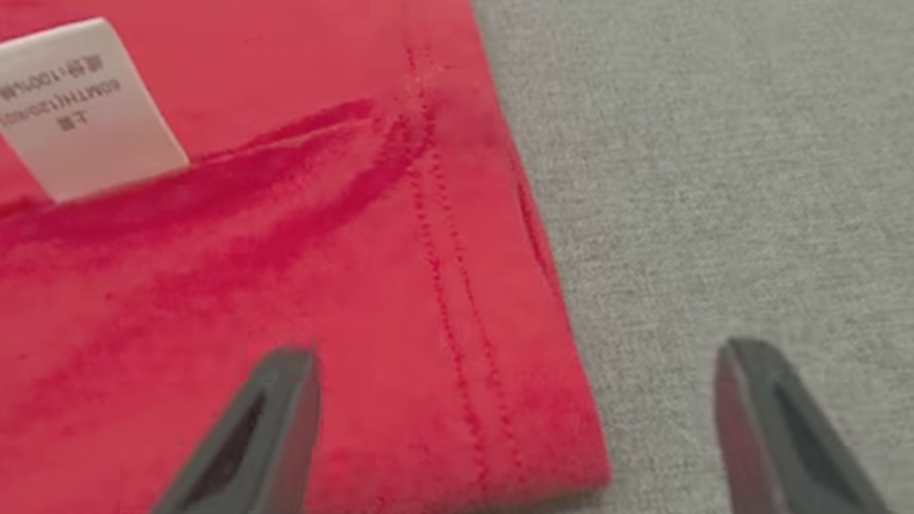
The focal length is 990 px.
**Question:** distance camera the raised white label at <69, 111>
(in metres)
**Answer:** approximately 0.164 metres

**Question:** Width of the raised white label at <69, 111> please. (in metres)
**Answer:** approximately 0.026 metres

